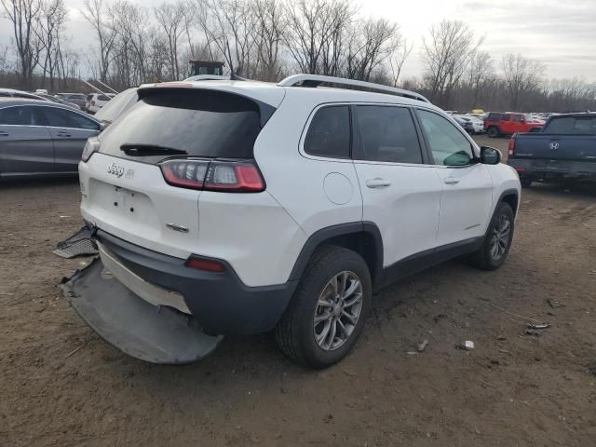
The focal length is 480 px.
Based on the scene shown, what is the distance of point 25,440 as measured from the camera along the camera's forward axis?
2412mm

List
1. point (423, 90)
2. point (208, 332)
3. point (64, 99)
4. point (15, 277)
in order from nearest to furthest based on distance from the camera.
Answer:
point (208, 332) → point (15, 277) → point (64, 99) → point (423, 90)

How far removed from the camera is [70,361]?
309 cm

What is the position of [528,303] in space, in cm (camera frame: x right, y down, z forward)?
(212, 73, 444)

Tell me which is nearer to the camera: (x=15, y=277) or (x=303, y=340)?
(x=303, y=340)

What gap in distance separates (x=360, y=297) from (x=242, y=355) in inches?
35.3

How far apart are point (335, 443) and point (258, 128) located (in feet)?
5.67

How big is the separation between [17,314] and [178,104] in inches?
83.1

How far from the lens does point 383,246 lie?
338cm

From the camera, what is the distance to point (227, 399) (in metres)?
2.82

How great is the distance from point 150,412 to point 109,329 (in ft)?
1.84

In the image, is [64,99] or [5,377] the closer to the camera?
[5,377]

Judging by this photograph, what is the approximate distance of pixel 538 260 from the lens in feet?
18.8

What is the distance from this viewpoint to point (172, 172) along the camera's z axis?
2.53m

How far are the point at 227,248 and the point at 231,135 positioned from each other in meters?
0.62

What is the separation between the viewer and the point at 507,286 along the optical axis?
4.84 meters

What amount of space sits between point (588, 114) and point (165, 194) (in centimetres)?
1027

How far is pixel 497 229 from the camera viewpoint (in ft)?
17.0

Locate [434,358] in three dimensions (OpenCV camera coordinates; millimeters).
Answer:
(958, 945, 3395)

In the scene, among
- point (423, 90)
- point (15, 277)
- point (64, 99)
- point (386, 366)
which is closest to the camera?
point (386, 366)

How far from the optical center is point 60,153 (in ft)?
28.3

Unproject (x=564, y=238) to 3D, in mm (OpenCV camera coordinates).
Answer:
(3768, 217, 6824)
